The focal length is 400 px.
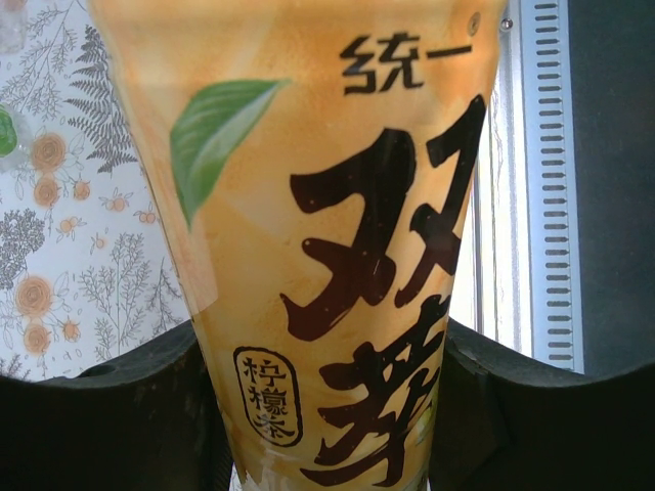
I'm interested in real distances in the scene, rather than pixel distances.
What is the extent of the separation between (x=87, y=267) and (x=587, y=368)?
1.529 feet

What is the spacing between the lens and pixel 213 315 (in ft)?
0.208

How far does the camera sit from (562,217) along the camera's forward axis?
1.123ft

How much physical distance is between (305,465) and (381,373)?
25mm

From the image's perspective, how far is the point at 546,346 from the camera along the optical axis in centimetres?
33.7

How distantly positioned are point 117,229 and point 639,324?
18.76 inches

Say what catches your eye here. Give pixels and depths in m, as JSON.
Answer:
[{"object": "slotted rail", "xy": [539, 205], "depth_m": 0.345}, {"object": "label", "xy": [338, 256], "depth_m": 0.053}]

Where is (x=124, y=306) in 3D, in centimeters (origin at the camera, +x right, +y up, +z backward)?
(-19.3, -5.8, -38.6)

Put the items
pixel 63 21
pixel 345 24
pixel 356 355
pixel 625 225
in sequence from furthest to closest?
pixel 63 21 → pixel 625 225 → pixel 356 355 → pixel 345 24

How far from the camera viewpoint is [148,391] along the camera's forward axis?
2.55 inches

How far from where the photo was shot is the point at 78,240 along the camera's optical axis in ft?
1.301

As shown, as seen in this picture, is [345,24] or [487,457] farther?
[487,457]

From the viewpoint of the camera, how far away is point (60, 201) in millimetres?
402

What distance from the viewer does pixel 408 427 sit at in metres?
0.081

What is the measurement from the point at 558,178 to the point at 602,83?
0.301 feet

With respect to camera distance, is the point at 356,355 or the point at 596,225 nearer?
the point at 356,355

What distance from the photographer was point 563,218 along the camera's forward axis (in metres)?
0.342

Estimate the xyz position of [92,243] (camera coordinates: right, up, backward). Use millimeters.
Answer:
(-229, 2, -394)
